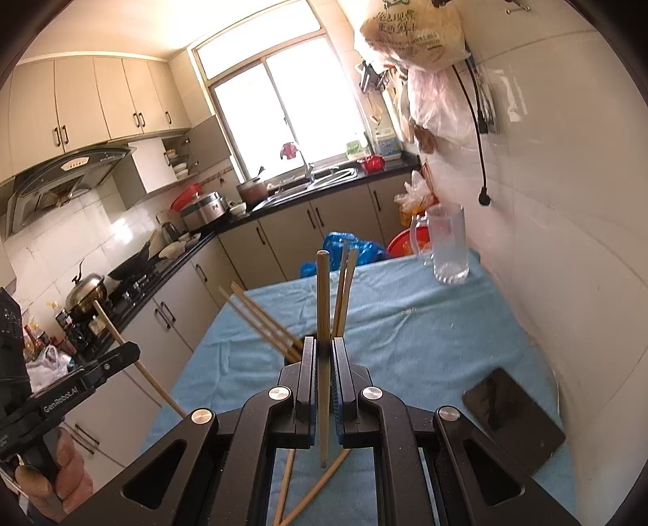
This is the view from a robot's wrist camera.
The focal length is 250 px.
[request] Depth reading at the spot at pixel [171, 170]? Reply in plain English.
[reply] Depth: 157 centimetres.
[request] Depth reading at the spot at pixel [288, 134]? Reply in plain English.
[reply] Depth: 182 centimetres.
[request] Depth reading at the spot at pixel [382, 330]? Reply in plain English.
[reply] Depth: 44 centimetres.
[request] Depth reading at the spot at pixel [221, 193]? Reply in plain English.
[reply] Depth: 203 centimetres.
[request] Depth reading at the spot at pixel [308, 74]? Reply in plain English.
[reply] Depth: 151 centimetres.
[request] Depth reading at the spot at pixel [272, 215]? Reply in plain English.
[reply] Depth: 155 centimetres.
